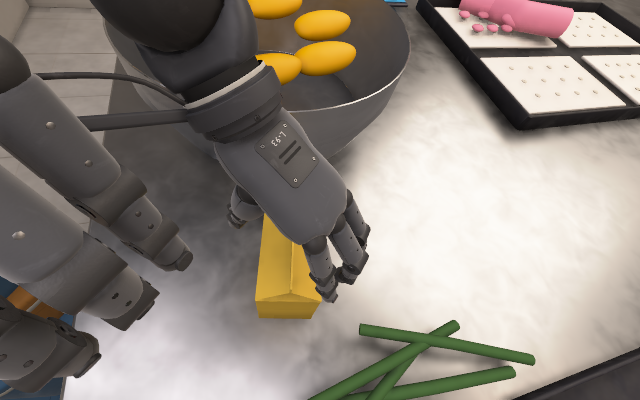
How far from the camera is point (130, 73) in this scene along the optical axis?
414 millimetres

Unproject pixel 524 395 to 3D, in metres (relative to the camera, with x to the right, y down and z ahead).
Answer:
(0.296, 0.283, 0.411)

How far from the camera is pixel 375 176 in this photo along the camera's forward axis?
607 mm

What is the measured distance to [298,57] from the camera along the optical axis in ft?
1.632

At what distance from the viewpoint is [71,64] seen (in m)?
1.854

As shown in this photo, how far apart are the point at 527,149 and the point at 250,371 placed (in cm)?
80.0

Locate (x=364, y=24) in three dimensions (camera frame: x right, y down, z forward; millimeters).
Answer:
(106, -419, 679)

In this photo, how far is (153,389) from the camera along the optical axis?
36.3 centimetres

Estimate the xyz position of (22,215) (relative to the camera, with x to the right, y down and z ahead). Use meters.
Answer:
(-0.071, 0.004, 0.068)

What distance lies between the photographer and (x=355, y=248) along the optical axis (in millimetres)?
230

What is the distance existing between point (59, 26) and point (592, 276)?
315.6 cm

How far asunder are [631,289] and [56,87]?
8.675 feet

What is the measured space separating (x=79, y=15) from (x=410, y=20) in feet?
8.317

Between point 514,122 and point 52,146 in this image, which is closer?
point 52,146

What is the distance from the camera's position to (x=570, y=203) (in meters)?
0.646

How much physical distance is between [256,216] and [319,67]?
38.3cm

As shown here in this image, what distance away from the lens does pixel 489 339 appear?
1.500 ft

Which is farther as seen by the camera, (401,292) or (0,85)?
(401,292)

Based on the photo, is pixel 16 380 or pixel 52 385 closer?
pixel 16 380

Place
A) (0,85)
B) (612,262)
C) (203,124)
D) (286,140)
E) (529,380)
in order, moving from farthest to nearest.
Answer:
1. (612,262)
2. (529,380)
3. (286,140)
4. (203,124)
5. (0,85)

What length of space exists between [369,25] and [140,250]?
727mm

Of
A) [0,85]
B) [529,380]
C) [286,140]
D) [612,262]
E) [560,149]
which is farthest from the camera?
[560,149]

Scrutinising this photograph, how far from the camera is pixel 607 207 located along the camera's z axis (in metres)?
0.656
